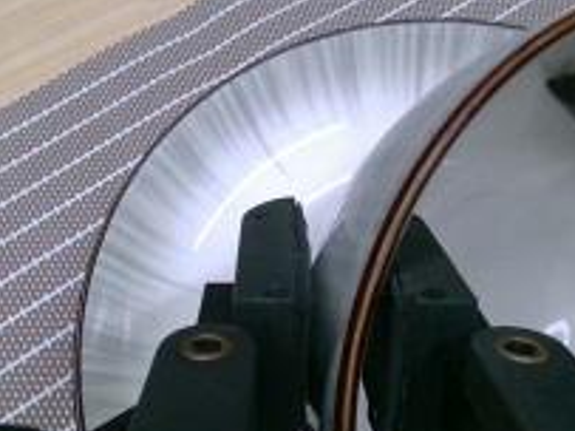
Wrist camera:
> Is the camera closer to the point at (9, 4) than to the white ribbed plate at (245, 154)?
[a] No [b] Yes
a
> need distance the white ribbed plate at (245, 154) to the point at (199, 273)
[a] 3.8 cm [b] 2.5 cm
a
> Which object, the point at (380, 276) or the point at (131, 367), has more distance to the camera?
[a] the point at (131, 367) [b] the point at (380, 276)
a
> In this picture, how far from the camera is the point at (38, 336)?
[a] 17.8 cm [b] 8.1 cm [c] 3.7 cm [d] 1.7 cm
a
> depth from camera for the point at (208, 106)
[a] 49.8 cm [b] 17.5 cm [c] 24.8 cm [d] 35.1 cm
b
